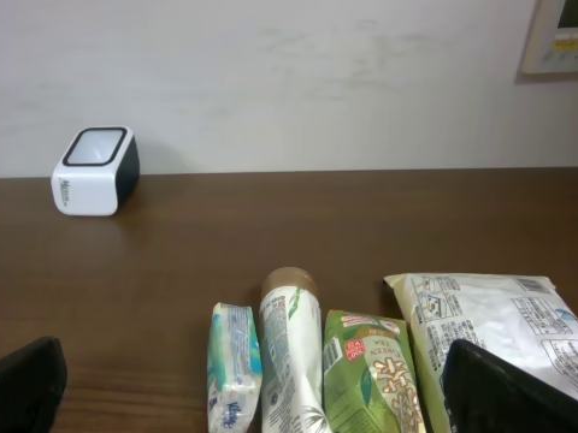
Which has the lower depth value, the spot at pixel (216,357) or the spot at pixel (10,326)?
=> The spot at pixel (216,357).
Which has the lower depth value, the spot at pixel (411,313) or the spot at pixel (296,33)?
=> The spot at pixel (411,313).
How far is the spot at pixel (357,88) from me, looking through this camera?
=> 22.7 in.
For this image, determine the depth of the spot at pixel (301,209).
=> 20.6 in.
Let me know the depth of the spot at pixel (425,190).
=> 22.6 in.
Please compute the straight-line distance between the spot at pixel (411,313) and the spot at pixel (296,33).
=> 16.0 in.
